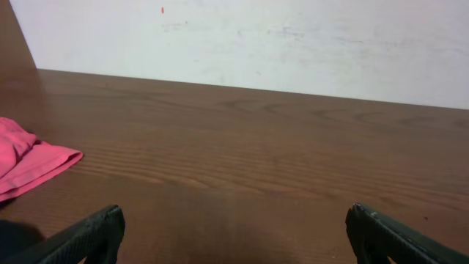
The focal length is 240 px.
The along-axis distance from the fingertips to the coral-red garment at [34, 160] works out to 204 millimetres.
To grasp the coral-red garment, the jaws have to slide left.
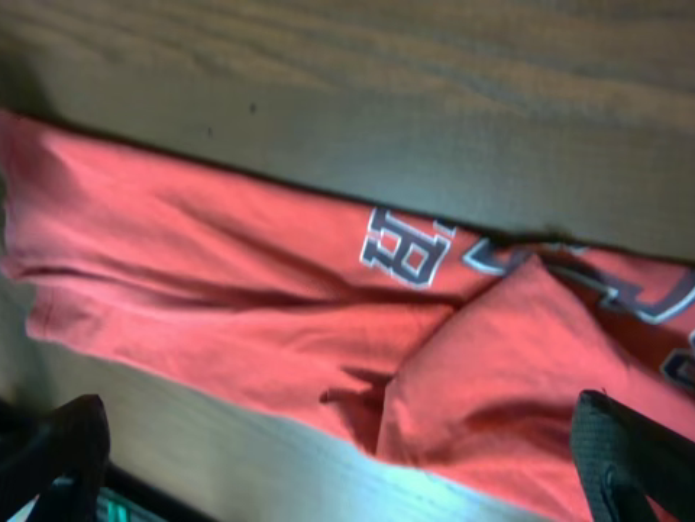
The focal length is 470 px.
The along-axis distance from the fingertips to the coral-red garment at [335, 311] works out to 177 millimetres.
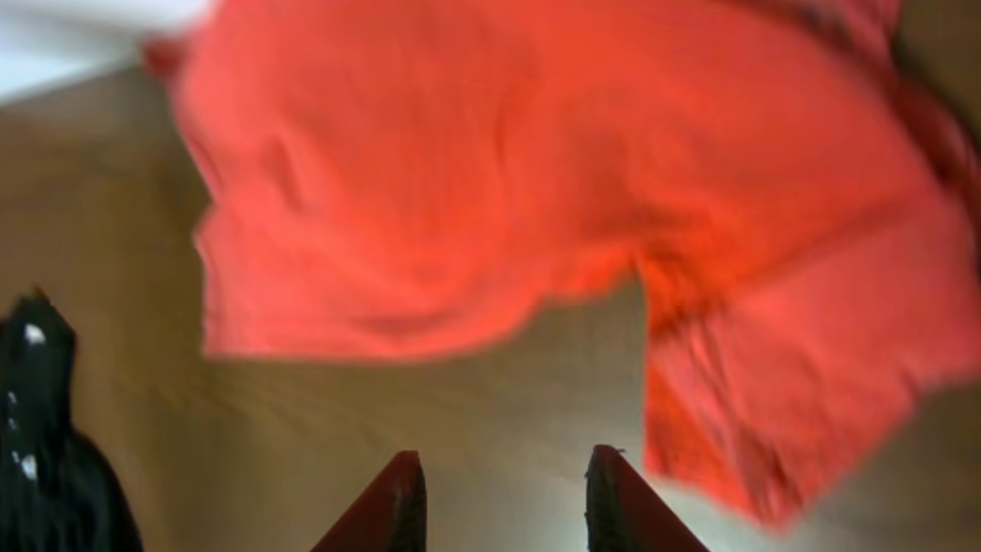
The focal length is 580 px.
The along-axis distance from the fingertips to the coral-red garment at [490, 134] works out to 311 millimetres.
